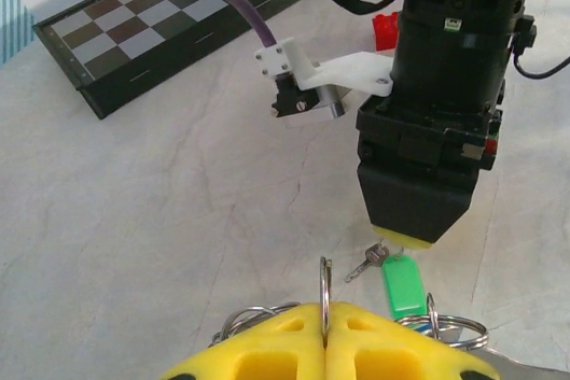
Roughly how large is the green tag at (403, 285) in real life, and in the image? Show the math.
True span: about 3.8 cm
Edge pixels: (397, 256), (410, 314)
Span in the image = sqrt((410 - 397)^2 + (314 - 256)^2) = 59 px
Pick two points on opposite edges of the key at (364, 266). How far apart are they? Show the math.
True span: about 3.4 cm
Edge pixels: (350, 281), (385, 246)
Span in the image = sqrt((385 - 350)^2 + (281 - 246)^2) = 49 px
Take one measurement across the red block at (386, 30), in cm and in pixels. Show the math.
True span: about 3.3 cm
Edge pixels: (385, 15), (389, 48)
Span in the image = sqrt((389 - 385)^2 + (48 - 15)^2) = 33 px
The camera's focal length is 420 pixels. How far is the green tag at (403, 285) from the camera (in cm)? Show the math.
Distance from the camera = focal length * true span / span in the image = 420 * 3.8 / 59 = 27.1 cm
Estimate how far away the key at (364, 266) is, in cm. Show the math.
Distance from the camera = focal length * true span / span in the image = 420 * 3.4 / 49 = 29.1 cm
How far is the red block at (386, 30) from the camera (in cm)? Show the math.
Distance from the camera = focal length * true span / span in the image = 420 * 3.3 / 33 = 42.0 cm
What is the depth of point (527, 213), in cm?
28.7
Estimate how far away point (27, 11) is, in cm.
57.5
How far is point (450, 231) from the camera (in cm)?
28.9
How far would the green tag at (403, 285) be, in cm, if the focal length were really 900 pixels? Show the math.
Distance from the camera = focal length * true span / span in the image = 900 * 3.8 / 59 = 58.0 cm
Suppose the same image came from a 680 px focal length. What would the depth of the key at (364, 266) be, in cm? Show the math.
Distance from the camera = focal length * true span / span in the image = 680 * 3.4 / 49 = 47.2 cm
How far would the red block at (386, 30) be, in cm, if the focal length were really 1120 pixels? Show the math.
Distance from the camera = focal length * true span / span in the image = 1120 * 3.3 / 33 = 112.0 cm
